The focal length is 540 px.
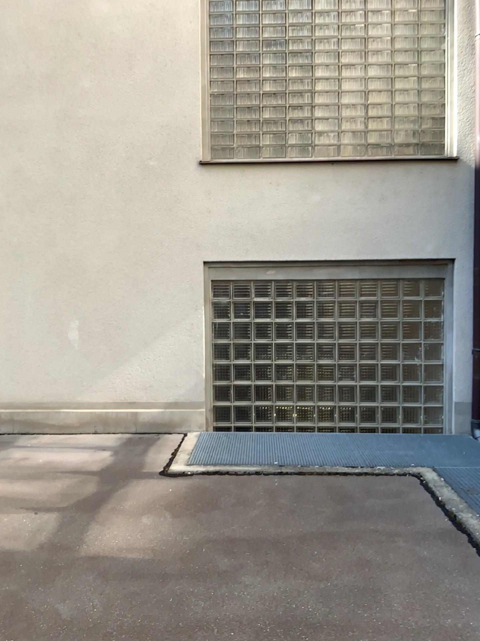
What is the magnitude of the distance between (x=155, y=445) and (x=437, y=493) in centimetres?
240

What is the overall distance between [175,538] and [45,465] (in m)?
1.71

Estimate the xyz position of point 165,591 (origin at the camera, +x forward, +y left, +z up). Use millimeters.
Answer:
(2514, 356, -1273)

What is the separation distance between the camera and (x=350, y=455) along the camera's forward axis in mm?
4465

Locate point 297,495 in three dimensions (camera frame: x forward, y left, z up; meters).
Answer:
(3.66, -0.38, -1.20)

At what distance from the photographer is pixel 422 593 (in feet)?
8.04

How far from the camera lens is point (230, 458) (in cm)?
445

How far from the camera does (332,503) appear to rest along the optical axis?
351cm

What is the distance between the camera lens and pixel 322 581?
2.56m

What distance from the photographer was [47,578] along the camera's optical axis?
8.62ft

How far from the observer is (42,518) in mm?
3312

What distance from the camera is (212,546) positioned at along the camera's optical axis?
9.66 feet

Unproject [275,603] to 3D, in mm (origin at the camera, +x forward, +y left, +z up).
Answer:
(2389, -151, -1265)

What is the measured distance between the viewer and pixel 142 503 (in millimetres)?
3543

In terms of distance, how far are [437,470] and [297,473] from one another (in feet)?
3.46
